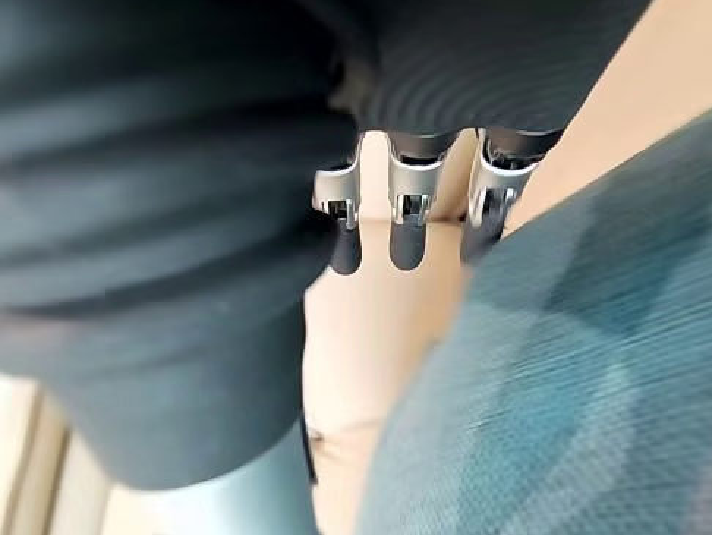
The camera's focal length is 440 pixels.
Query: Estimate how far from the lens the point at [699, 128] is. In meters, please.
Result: 0.11
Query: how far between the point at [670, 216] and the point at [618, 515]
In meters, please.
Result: 0.06
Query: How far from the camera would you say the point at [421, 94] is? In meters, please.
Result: 0.07
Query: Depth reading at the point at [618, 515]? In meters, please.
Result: 0.07
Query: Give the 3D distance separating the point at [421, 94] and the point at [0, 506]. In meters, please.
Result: 0.51
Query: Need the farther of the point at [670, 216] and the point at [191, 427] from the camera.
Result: point at [670, 216]
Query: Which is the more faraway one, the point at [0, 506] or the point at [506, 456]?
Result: point at [0, 506]
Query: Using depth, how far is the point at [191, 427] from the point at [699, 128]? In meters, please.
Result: 0.14
